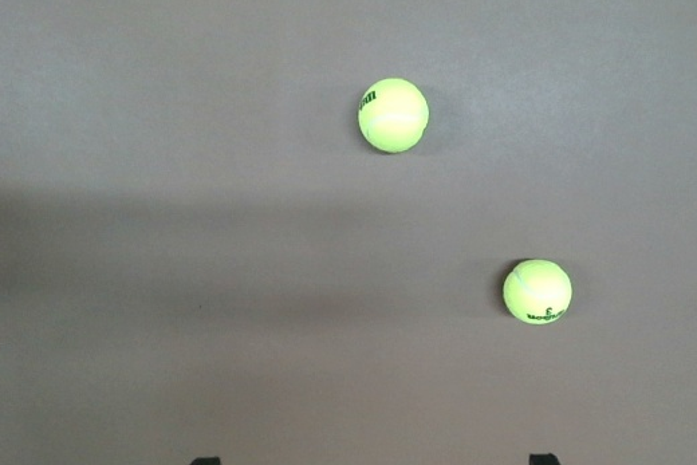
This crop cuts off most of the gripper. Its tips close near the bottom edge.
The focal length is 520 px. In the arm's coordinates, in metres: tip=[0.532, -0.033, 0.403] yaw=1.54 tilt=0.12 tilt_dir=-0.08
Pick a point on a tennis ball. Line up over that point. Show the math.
Tennis ball: at (394, 109)
Where the gripper would land: (399, 243)
Gap right in the picture ≈ -0.001 m
Gap up in the picture ≈ 0.134 m
Picture right, in the arm's axes = (cos(yaw), sin(yaw)) = (cos(1.54), sin(1.54)) = (0.031, 1.000)
Picture up, in the arm's axes = (-sin(yaw), cos(yaw)) = (-1.000, 0.031)
Move = gap right · picture right + gap up · picture up = -0.001 · (0.031, 1.000) + 0.134 · (-1.000, 0.031) = (-0.134, 0.003) m
Target = tip + move = (0.532, -0.033) + (-0.134, 0.003) = (0.398, -0.030) m
Length of the move = √((-0.134)² + 0.003²) = 0.134 m
Lined up already (within 0.02 m)? 0.134 ≥ 0.02, so no
